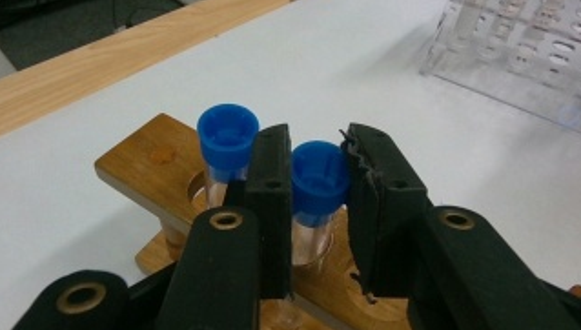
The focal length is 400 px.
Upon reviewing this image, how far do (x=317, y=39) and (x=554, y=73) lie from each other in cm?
19.0

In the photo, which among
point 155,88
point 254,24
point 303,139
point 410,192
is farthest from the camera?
point 254,24

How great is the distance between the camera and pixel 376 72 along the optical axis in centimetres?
33.5

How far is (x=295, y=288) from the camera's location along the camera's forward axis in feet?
0.354

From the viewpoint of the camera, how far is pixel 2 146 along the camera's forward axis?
0.253 m

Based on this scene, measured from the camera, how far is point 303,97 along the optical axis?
307mm

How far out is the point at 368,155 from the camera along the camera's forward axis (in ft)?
0.276

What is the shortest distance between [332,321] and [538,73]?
0.873 feet

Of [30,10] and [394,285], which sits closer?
[394,285]

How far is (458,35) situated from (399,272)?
0.899 feet

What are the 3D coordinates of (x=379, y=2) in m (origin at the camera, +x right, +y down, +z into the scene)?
(0.096, -0.175, 0.421)

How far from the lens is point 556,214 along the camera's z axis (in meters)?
0.247

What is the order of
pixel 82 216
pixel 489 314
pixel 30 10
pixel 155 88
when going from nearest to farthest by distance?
pixel 489 314
pixel 82 216
pixel 155 88
pixel 30 10

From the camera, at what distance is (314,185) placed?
8.8 cm

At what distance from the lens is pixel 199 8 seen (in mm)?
429

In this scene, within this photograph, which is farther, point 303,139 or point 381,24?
point 381,24

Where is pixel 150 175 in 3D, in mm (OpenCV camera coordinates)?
(-50, 4, 139)

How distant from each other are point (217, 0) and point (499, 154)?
1.097ft

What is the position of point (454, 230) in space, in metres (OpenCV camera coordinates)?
(0.028, 0.011, 0.069)

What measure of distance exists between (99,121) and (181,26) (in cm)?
17.0

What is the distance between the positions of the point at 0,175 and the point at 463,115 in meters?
0.321

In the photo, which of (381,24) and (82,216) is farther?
(381,24)

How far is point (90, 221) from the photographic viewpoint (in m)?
0.222
